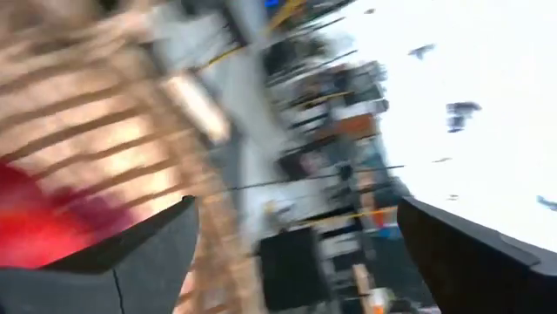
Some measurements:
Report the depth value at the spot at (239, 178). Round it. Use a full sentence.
The z-distance from the camera to the spot at (239, 178) is 2.6 m.

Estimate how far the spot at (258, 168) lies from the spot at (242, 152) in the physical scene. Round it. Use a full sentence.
The spot at (242, 152) and the spot at (258, 168) sit about 0.3 m from each other.

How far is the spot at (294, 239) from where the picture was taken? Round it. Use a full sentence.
From the lens, the spot at (294, 239) is about 2.4 m away.

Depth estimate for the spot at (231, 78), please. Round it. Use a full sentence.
The depth of the spot at (231, 78) is 3.1 m.

